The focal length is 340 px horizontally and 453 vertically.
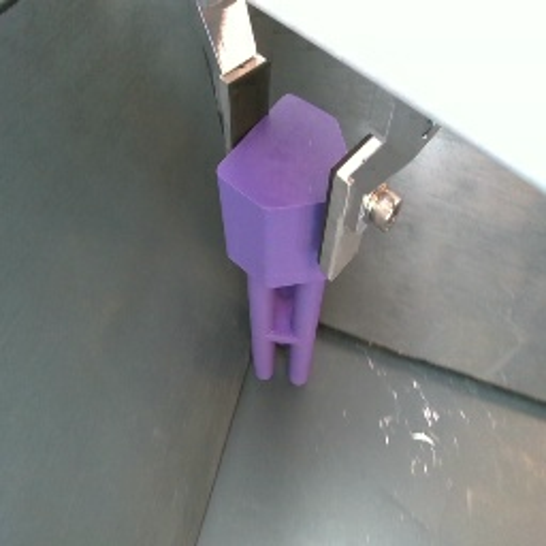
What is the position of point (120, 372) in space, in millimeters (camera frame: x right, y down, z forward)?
(-80, 40, 182)

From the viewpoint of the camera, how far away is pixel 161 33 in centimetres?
23.2

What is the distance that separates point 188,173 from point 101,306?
0.302 ft

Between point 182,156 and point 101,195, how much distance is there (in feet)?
0.206

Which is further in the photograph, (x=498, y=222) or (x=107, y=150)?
(x=498, y=222)

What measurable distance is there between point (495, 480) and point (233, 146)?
0.233m

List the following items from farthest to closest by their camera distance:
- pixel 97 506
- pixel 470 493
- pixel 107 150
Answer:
pixel 470 493 > pixel 107 150 > pixel 97 506

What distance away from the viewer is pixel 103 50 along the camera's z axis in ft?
0.655

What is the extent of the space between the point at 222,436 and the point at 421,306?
157mm

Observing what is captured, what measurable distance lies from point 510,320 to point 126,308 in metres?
0.254

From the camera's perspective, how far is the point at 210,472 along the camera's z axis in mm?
214

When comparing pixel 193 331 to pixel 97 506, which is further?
pixel 193 331

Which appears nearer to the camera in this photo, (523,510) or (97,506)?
(97,506)

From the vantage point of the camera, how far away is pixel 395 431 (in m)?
0.235

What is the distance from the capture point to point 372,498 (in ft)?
0.709

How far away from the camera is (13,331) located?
151 mm

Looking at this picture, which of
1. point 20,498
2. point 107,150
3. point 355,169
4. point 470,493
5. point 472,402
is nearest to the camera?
point 355,169

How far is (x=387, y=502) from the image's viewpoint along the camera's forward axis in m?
0.215

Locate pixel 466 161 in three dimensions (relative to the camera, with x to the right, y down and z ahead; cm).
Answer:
(13.8, -5.9, 22.8)

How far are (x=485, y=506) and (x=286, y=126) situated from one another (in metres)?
0.218

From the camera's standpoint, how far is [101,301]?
18.0cm

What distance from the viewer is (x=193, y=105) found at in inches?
9.62

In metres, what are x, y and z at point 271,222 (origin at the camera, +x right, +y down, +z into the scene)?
(0.002, -0.016, 0.138)
